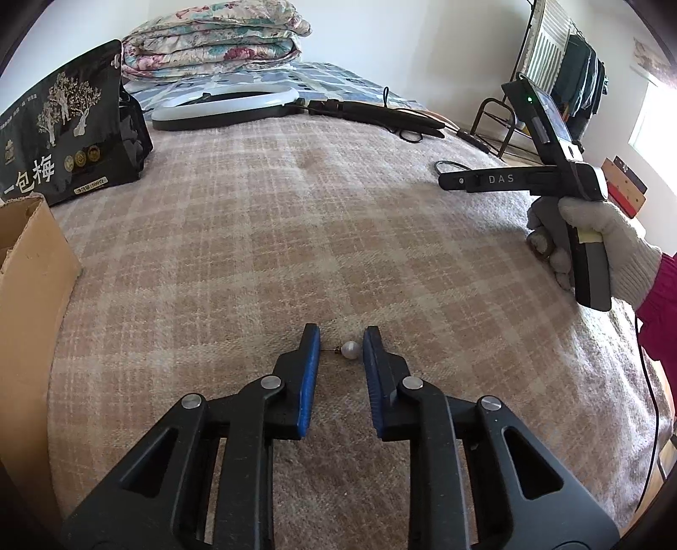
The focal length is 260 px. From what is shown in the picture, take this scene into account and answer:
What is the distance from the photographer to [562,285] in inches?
6.96

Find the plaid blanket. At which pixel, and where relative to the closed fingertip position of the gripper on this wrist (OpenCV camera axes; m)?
(296, 237), offset (-0.027, -0.054, 0.034)

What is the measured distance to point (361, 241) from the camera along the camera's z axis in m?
0.170

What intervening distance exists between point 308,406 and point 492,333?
124 millimetres

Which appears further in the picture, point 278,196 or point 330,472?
point 278,196

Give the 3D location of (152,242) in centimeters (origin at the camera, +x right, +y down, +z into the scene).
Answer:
(-12.5, -1.7, 14.2)

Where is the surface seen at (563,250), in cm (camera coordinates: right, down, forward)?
(20.9, -1.5, 17.6)

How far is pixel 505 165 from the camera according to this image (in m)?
0.360

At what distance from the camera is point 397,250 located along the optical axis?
0.170 m

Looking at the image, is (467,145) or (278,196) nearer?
(278,196)

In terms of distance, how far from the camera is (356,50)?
113.2cm

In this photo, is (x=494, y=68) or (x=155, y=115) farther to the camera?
(x=494, y=68)

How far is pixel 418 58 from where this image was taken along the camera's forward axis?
4.048 ft

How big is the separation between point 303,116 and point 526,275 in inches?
13.36

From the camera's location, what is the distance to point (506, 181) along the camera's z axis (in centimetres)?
17.0

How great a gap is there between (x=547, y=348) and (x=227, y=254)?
0.736ft

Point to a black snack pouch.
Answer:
(63, 127)

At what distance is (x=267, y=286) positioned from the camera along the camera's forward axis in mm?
136

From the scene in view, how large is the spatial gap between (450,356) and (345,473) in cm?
7.9

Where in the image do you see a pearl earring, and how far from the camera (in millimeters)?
[351,350], 116 millimeters

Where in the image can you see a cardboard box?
[29, 270]
